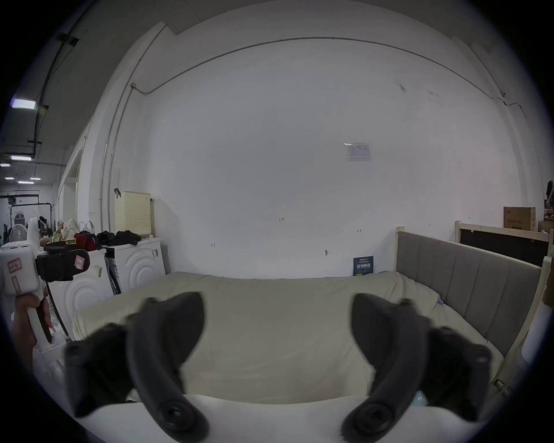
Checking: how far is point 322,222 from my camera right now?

124.5 cm.

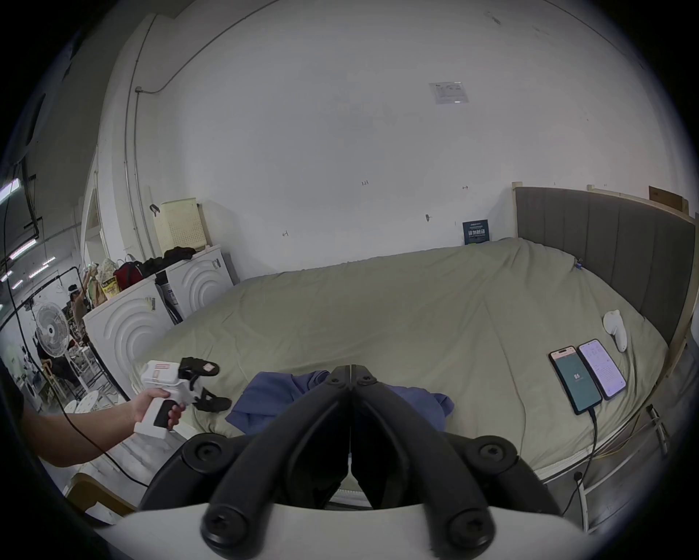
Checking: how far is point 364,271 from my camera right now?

105.2 cm.

